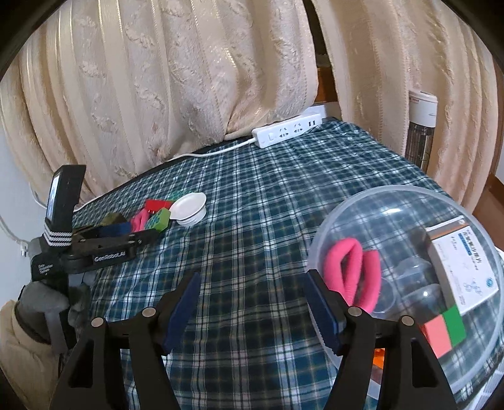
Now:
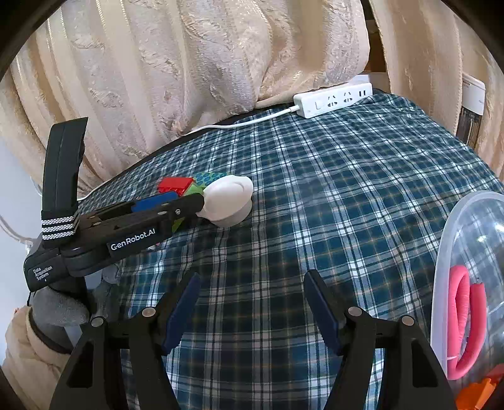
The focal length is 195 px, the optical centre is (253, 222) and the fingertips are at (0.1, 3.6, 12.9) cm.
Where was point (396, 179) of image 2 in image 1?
[313, 188]
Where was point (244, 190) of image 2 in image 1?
[200, 202]
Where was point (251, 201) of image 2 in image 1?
[205, 208]
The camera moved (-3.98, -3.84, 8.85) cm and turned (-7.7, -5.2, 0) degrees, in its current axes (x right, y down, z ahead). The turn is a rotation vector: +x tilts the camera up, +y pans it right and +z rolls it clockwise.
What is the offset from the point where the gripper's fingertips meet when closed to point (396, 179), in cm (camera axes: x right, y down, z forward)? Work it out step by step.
Match in image 1: (313, 188)
Lens distortion: too large to triangulate
Estimated depth: about 16.1 cm
Right of the camera: about 15.0 cm
Down from the camera: about -4.5 cm
Offset = (right, down, depth) - fingertips = (15.0, -4.5, 16.1) - (0.1, 3.6, 12.9) = (14.9, -8.1, 3.2) cm
If I closed now, would that point be between the fingertips? no
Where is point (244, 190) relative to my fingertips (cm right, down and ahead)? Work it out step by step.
Match in image 1: (200, 202)
Lens distortion: too large to triangulate
Estimated depth: about 19.0 cm
Right of the camera = (x - centre x) * depth / focal length = (244 - 253) * 19.0 / 195 = -0.9 cm
Down from the camera = (y - centre y) * depth / focal length = (190 - 222) * 19.0 / 195 = -3.1 cm
Offset = (right, down, depth) - fingertips = (-0.9, -3.1, 19.0) - (0.1, 3.6, 12.9) = (-1.0, -6.7, 6.1) cm
If I closed now, would that point be between the fingertips? no
